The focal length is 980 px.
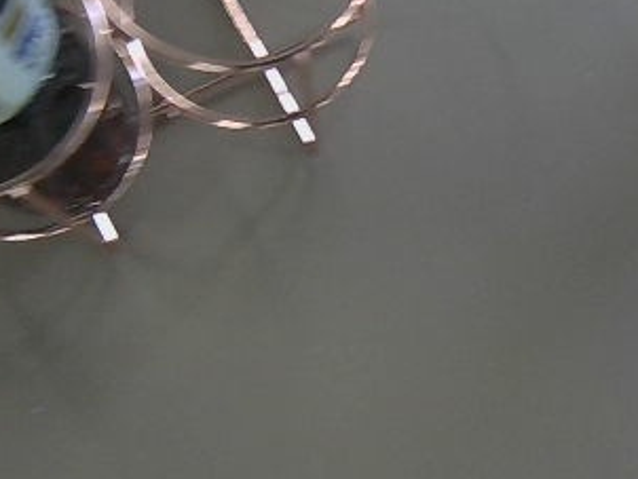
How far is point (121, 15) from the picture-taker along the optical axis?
0.379 m

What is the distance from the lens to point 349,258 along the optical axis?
384mm

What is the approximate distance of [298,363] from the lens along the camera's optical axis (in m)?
0.375

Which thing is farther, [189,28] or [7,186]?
[189,28]

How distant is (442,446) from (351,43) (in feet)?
0.541

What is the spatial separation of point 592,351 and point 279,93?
0.527 feet

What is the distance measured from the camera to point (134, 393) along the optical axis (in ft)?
1.215

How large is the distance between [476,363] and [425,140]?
9.2cm

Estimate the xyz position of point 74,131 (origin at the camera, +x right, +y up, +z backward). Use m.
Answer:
(-0.077, 0.034, -0.325)

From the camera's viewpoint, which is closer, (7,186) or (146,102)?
(7,186)

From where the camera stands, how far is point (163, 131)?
39.0 centimetres

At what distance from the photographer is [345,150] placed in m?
0.392

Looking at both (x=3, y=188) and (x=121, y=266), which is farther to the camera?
(x=121, y=266)

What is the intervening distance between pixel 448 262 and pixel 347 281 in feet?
0.134

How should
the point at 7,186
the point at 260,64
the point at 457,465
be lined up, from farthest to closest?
the point at 260,64 → the point at 457,465 → the point at 7,186

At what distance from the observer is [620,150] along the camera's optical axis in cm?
39.6

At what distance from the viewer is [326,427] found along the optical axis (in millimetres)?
371

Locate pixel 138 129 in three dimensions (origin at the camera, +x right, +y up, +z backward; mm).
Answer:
(-66, 40, -374)

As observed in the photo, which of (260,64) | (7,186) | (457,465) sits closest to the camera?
(7,186)

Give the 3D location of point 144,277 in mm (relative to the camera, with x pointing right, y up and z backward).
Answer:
(-65, -14, -378)

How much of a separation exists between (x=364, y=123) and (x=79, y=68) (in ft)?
0.382

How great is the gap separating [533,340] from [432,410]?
4.9 cm

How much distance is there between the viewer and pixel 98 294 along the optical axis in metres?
0.377
